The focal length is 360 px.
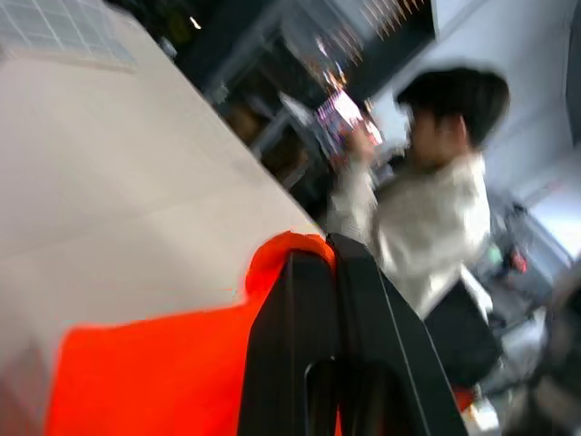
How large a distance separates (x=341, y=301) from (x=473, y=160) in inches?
34.18

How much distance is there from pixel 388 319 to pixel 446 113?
858mm

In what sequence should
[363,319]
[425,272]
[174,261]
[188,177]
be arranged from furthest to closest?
[425,272] → [188,177] → [174,261] → [363,319]

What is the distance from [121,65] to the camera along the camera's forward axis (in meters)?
0.493

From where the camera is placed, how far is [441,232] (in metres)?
0.795

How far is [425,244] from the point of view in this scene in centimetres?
80.1

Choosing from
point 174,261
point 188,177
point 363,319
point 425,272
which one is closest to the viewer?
point 363,319

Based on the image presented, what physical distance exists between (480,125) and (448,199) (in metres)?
0.183

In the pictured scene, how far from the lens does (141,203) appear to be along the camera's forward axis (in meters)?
0.344

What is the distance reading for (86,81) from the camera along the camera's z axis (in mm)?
420

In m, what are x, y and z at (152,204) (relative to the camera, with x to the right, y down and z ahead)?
(-0.138, -0.014, 0.356)

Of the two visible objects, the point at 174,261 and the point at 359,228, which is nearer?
the point at 174,261

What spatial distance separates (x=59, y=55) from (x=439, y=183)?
0.737m

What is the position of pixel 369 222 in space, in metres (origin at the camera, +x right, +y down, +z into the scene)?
(0.185, 0.011, 0.849)

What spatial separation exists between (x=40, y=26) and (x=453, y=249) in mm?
802

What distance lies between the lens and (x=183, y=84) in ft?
2.183

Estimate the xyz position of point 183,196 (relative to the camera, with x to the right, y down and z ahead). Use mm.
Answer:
(-121, -25, 407)

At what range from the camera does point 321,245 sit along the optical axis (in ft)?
0.277

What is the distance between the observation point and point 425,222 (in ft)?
2.650

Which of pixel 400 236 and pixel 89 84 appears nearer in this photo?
pixel 89 84

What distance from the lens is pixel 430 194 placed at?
815 mm

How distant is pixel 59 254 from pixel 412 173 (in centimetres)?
78.9

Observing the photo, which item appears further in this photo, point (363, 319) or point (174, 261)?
point (174, 261)
